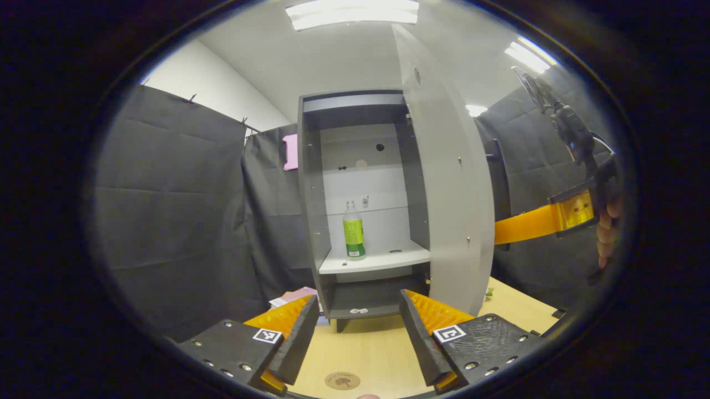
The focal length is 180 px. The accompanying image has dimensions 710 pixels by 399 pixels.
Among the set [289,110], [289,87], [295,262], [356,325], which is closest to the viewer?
[356,325]

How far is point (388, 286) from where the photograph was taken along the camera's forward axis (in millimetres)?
709

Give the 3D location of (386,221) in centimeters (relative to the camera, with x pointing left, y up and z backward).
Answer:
(-15.8, -10.7, -84.3)

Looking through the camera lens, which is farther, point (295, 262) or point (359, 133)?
point (295, 262)

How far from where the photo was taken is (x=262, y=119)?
2228mm

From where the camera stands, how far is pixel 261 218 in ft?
3.877

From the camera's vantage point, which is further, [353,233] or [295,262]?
[295,262]

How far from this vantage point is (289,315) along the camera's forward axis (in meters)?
0.100

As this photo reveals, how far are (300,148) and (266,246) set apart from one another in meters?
0.961

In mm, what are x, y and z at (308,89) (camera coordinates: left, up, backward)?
(762, 2143, -2328)

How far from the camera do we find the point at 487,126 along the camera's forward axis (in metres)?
0.983

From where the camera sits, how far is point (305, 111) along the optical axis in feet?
1.891

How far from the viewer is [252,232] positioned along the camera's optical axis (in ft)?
3.768

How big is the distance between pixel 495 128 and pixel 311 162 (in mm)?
1382

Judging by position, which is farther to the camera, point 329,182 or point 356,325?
point 329,182

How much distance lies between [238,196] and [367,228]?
102.5 centimetres

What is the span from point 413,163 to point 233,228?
122.4 cm

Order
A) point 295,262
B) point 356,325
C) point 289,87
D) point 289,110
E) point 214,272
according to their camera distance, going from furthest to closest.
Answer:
1. point 289,110
2. point 289,87
3. point 295,262
4. point 214,272
5. point 356,325

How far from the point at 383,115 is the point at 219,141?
1.226 metres

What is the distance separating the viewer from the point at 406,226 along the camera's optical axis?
0.843 m

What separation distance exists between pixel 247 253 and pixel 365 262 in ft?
3.273

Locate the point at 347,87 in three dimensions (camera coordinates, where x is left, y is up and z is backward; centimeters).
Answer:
(11.3, 216.2, -235.4)

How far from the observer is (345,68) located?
185.4cm
